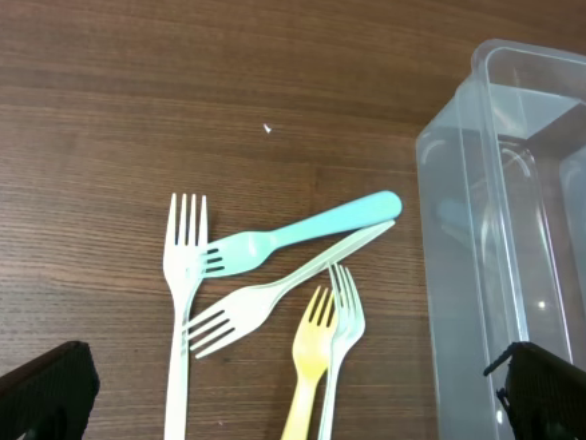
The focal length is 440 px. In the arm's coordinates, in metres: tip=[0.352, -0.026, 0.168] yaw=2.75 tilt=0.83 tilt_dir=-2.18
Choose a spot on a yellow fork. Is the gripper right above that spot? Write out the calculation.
Yellow fork: at (316, 331)
Going straight down, the gripper lands at: (228, 364)
Offset right in the picture ~ 0.054 m
Offset up in the picture ~ 0.021 m
Picture right, in the arm's axes = (cos(yaw), sin(yaw)) = (cos(2.75), sin(2.75)) = (-0.924, 0.382)
Picture up, in the arm's axes = (-sin(yaw), cos(yaw)) = (-0.382, -0.924)
Move = offset right * picture right + offset up * picture up = 0.054 * (-0.924, 0.382) + 0.021 * (-0.382, -0.924) = (-0.058, 0.001) m
Target = tip + move = (0.352, -0.026) + (-0.058, 0.001) = (0.294, -0.025) m
Distance to move = sqrt((-0.058)**2 + 0.001**2) = 0.058 m
Lined up (within 0.02 m)? 0.058 >= 0.02, so no
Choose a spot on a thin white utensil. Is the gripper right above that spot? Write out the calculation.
Thin white utensil: at (236, 316)
Going straight down, the gripper lands at: (228, 364)
Offset right in the picture ~ 0.002 m
Offset up in the picture ~ 0.029 m
Picture right, in the arm's axes = (cos(yaw), sin(yaw)) = (cos(2.75), sin(2.75)) = (-0.924, 0.382)
Picture up, in the arm's axes = (-sin(yaw), cos(yaw)) = (-0.382, -0.924)
Move = offset right * picture right + offset up * picture up = 0.002 * (-0.924, 0.382) + 0.029 * (-0.382, -0.924) = (-0.013, -0.026) m
Target = tip + move = (0.352, -0.026) + (-0.013, -0.026) = (0.339, -0.052) m
Distance to move = sqrt((-0.013)**2 + (-0.026)**2) = 0.029 m
Lined up (within 0.02 m)? 0.029 >= 0.02, so no
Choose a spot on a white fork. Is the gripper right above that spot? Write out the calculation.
White fork: at (182, 261)
Going straight down, the gripper lands at: (228, 364)
Offset right in the picture ~ -0.033 m
Offset up in the picture ~ 0.061 m
Picture right, in the arm's axes = (cos(yaw), sin(yaw)) = (cos(2.75), sin(2.75)) = (-0.924, 0.382)
Picture up, in the arm's axes = (-sin(yaw), cos(yaw)) = (-0.382, -0.924)
Move = offset right * picture right + offset up * picture up = -0.033 * (-0.924, 0.382) + 0.061 * (-0.382, -0.924) = (0.007, -0.069) m
Target = tip + move = (0.352, -0.026) + (0.007, -0.069) = (0.359, -0.095) m
Distance to move = sqrt(0.007**2 + (-0.069)**2) = 0.069 m
Lined up (within 0.02 m)? 0.069 >= 0.02, so no
